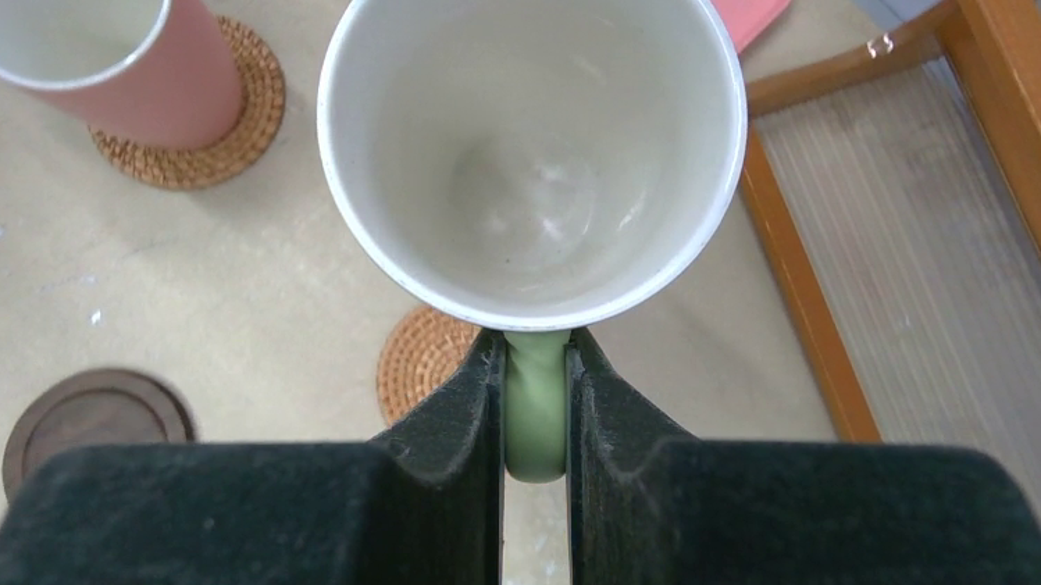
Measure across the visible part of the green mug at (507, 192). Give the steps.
Actual span ~ 7.8 cm
Edge pixels: (387, 273), (731, 45)
Span in the image = sqrt((731 - 387)**2 + (273 - 45)**2) = 413 px
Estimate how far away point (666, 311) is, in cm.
35.5
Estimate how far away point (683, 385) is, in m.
0.35
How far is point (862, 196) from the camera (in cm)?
37.7
